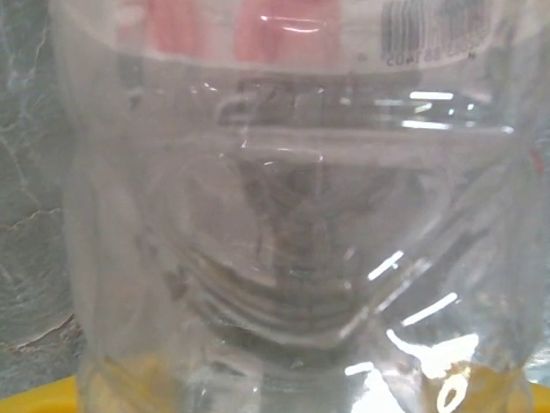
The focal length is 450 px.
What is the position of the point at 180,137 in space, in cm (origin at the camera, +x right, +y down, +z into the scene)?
(-2.4, -1.7, 11.5)

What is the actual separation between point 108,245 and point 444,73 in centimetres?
9.8

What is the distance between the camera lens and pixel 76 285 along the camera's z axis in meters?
0.115

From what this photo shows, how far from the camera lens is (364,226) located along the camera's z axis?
120 millimetres

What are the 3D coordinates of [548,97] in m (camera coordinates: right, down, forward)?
(0.074, -0.030, 0.120)

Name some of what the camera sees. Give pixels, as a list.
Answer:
- clear bottle (307,278)

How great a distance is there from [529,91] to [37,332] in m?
0.144

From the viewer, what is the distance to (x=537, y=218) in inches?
4.80

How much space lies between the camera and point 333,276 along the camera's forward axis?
11.9 cm

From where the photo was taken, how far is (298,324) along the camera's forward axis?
115 millimetres

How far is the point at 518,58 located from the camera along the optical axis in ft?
0.395

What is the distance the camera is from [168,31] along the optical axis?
0.379ft

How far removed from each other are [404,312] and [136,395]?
0.076 m

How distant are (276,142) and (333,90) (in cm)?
2.0

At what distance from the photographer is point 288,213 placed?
4.60 inches
